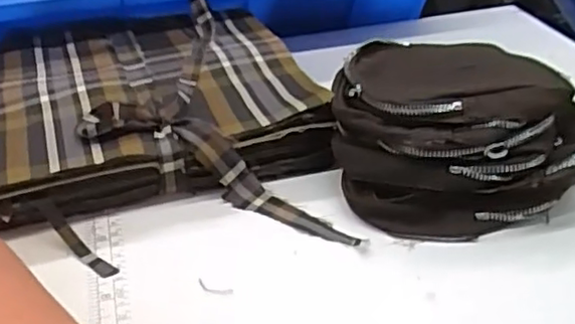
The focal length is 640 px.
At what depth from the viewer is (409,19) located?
67.4 cm

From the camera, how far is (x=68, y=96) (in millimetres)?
455

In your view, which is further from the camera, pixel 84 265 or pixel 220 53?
pixel 220 53

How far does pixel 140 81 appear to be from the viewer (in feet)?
1.558

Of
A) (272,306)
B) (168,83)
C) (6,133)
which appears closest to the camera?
(272,306)

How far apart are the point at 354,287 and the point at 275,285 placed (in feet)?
0.143

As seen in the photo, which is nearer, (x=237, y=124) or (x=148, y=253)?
(x=148, y=253)

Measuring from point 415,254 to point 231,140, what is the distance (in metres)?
0.137

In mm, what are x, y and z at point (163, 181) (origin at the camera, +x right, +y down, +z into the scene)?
(-81, 13, 414)

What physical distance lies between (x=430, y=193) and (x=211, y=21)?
0.866 ft

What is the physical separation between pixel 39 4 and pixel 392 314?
1.293 ft

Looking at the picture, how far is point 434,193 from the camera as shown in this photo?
15.39 inches

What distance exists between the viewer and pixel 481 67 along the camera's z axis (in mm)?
456

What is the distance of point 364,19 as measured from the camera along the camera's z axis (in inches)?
26.07

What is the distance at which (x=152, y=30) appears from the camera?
0.561 metres

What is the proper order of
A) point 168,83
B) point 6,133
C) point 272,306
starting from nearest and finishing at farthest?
point 272,306, point 6,133, point 168,83

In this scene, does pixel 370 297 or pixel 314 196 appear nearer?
pixel 370 297

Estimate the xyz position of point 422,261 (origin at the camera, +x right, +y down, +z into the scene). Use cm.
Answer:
(7.7, 5.7, 37.0)

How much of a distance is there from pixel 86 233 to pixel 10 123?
107 mm

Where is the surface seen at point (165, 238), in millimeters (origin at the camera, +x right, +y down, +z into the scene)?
(-75, 47, 390)

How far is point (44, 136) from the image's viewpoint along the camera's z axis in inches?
16.57

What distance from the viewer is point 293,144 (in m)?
0.431

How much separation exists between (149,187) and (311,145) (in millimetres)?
111
